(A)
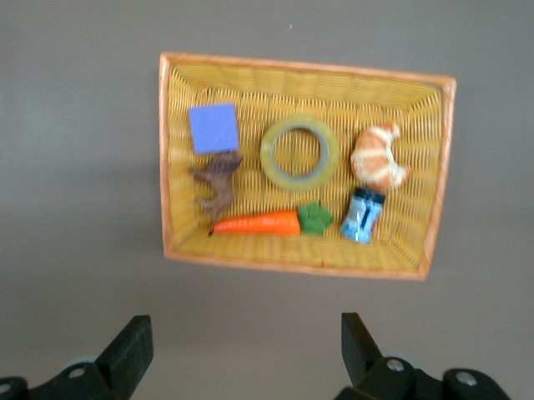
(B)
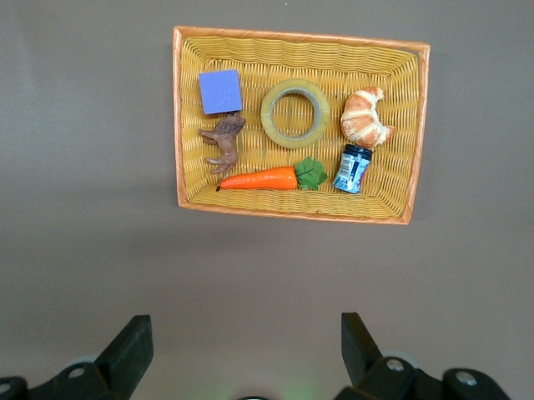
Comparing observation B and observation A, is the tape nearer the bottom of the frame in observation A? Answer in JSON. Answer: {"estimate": "yes"}
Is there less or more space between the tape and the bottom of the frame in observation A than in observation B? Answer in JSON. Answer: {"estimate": "less"}
